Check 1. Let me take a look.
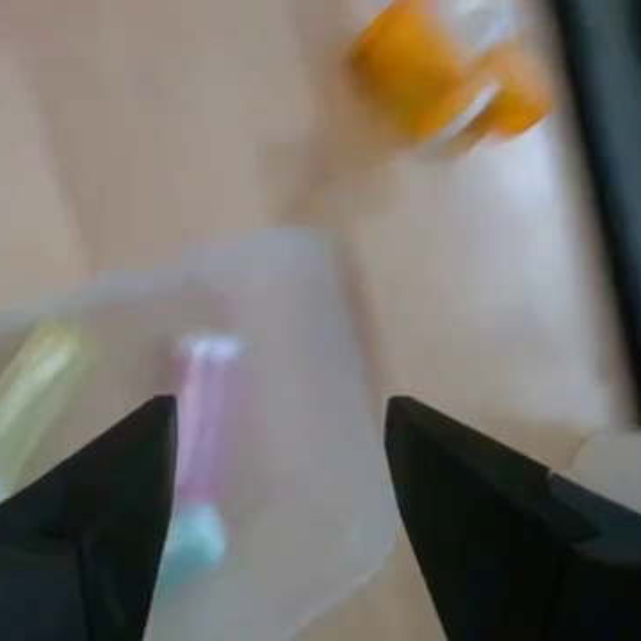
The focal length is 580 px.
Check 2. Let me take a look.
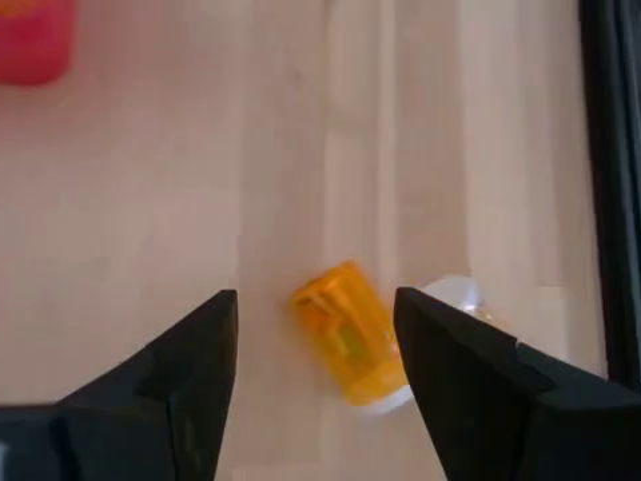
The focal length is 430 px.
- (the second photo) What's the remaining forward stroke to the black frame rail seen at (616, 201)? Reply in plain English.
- Looking down the gripper's axis, the fingertips are behind the black frame rail seen at (616, 201) by 17.9 cm.
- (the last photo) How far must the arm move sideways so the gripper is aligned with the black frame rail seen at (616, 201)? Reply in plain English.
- The left/right gap between the gripper fingers and the black frame rail seen at (616, 201) measures 21.2 cm right.
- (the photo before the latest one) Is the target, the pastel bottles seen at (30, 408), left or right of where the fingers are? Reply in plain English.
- To grasp the pastel bottles seen at (30, 408), the jaws have to slide left.
